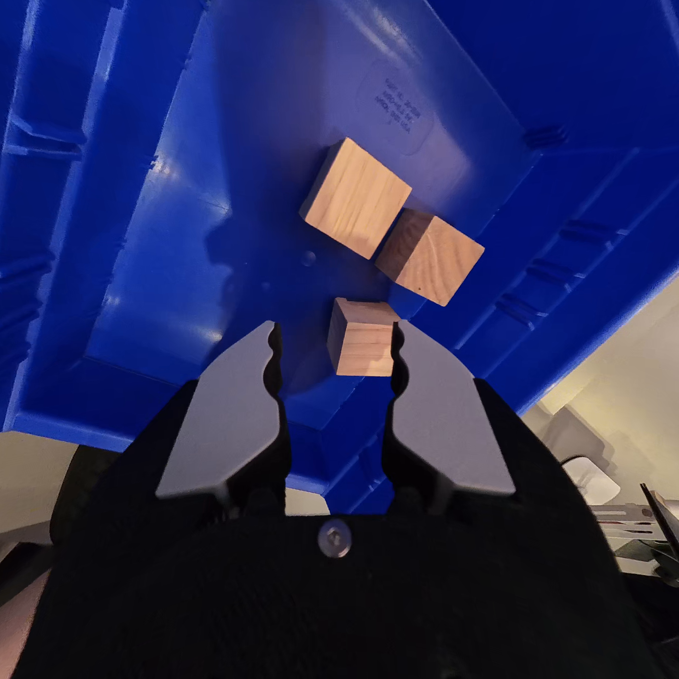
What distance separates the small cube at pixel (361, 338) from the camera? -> approx. 6.7 in
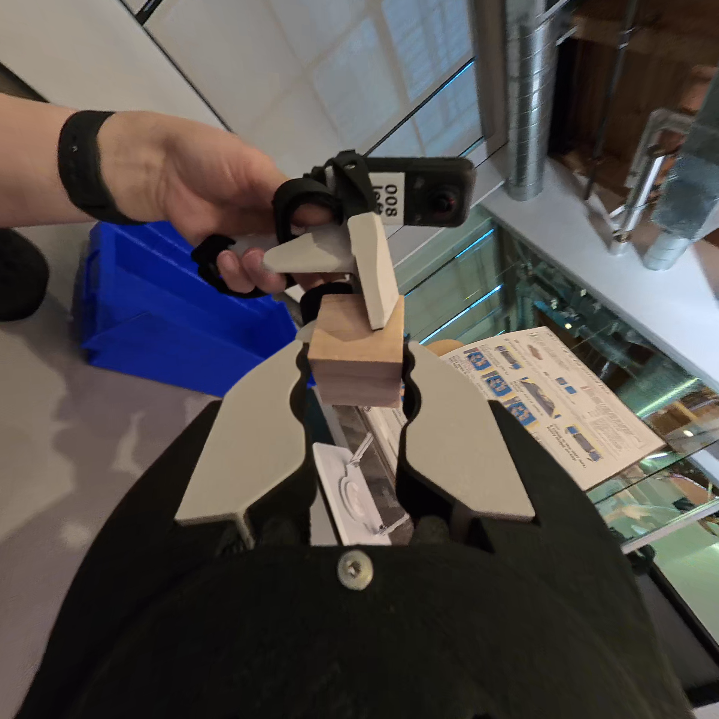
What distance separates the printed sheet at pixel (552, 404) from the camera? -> approx. 20.0 in
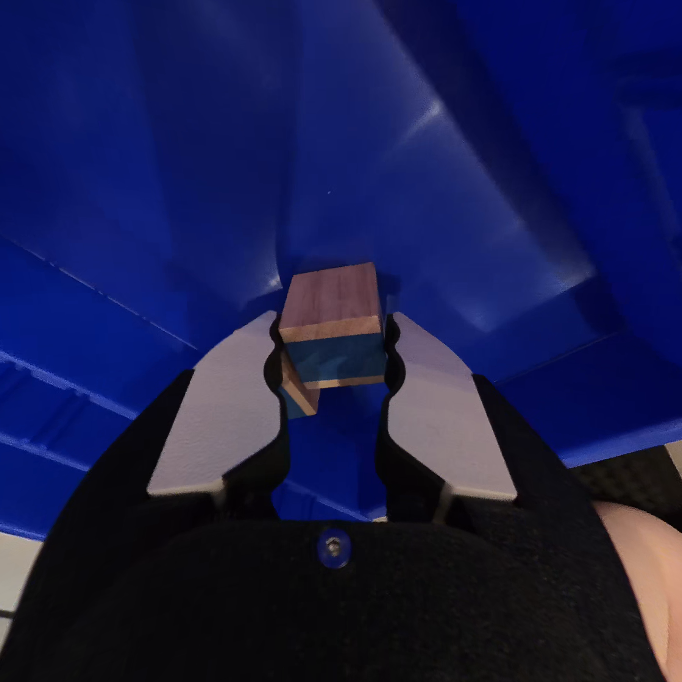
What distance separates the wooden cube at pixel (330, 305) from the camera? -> approx. 4.7 in
